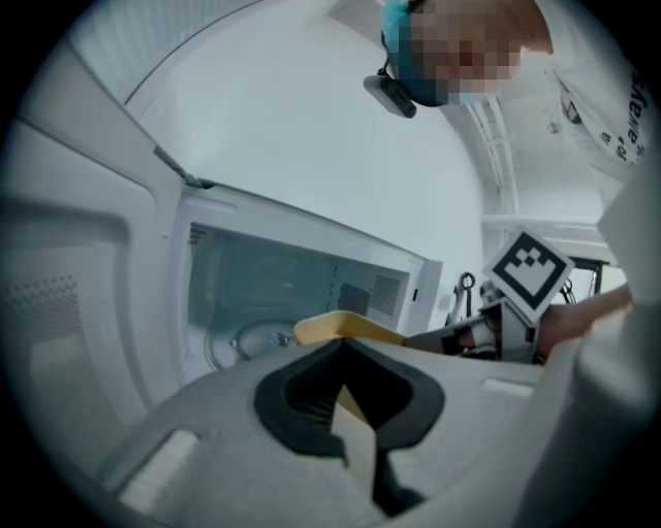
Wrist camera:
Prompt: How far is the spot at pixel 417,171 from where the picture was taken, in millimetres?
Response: 867 mm.

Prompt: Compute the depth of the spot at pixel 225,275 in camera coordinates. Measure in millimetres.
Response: 319 mm.

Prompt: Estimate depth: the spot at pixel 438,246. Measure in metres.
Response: 1.083 m.

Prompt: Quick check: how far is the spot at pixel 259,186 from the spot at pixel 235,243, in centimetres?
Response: 21.2 cm.

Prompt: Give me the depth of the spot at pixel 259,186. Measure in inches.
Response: 16.6 in.

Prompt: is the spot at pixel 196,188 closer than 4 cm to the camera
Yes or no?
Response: No.

